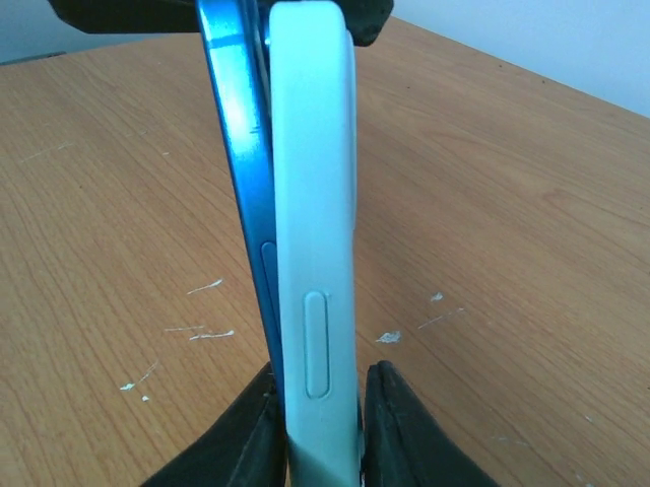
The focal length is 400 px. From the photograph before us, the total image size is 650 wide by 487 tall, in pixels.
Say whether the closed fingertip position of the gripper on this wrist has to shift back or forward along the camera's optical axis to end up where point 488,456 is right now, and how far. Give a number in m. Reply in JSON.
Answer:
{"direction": "forward", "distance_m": 0.064}

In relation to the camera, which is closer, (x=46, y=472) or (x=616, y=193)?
(x=46, y=472)

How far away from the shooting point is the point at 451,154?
31.3cm

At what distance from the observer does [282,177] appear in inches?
2.39

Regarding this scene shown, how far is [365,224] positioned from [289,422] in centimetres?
19.1

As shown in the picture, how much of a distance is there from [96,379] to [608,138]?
0.42 metres

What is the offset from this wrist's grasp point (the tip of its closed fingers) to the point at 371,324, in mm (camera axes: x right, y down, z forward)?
(22, 9, 104)

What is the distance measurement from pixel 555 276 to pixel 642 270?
0.06 metres

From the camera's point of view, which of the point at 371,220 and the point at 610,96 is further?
the point at 610,96

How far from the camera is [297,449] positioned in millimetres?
67

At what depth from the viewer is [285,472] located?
7.6 centimetres

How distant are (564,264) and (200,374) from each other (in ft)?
0.70

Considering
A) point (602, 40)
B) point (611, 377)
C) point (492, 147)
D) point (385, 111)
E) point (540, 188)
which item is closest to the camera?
point (611, 377)

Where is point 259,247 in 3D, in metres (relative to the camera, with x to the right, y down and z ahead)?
(-0.011, 0.001, 0.067)

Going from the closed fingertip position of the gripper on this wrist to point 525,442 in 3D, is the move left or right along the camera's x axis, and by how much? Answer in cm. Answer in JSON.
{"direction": "right", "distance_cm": 8.3}

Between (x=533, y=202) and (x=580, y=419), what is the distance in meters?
0.15

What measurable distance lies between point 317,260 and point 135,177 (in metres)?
0.25

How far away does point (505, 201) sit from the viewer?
0.908 ft

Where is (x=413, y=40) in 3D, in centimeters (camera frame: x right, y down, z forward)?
(11.0, -24.9, 48.7)

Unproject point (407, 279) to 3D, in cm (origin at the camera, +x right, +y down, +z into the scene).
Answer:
(4.6, 2.1, 22.1)

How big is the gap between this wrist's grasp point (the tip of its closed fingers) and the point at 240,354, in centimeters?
9.8

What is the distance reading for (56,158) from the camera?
0.901ft

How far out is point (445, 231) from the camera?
25.1 cm

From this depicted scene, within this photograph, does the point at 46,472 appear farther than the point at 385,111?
No

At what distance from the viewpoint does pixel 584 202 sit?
0.925 ft

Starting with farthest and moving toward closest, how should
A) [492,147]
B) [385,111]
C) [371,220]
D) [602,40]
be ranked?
1. [602,40]
2. [385,111]
3. [492,147]
4. [371,220]

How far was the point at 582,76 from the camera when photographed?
1.340 feet
